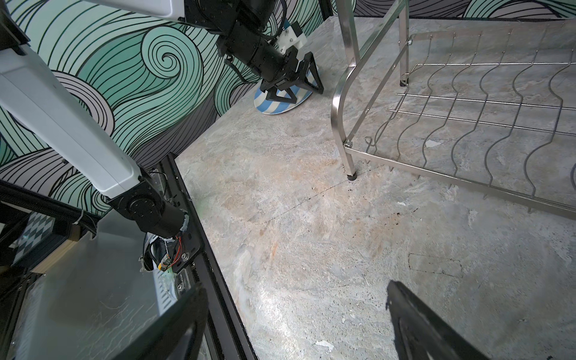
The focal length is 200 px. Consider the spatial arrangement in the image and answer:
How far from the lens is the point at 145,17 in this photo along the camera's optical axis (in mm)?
495

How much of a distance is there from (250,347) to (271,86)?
0.43 metres

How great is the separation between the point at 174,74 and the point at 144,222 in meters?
0.42

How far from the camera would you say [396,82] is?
0.43 metres

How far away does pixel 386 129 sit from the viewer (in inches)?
14.83

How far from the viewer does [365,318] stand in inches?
9.73

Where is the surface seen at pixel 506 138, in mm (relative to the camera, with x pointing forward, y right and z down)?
(287, 299, -52)

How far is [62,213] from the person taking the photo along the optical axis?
562 millimetres

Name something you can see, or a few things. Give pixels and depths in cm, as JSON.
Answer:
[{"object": "rack", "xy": [337, 102], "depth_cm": 25.8}]

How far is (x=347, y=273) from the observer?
0.28 metres

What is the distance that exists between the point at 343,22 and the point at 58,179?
76.8cm

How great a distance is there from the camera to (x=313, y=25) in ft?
2.48

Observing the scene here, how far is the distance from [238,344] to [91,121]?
0.36m

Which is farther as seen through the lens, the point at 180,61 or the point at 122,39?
the point at 180,61

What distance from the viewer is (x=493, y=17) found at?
1.426 feet

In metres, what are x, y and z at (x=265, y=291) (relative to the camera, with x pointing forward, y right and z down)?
(0.312, -0.048, 0.166)

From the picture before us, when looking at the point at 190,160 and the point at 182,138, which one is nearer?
the point at 190,160

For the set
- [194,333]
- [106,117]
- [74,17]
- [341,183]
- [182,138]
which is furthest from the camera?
[182,138]
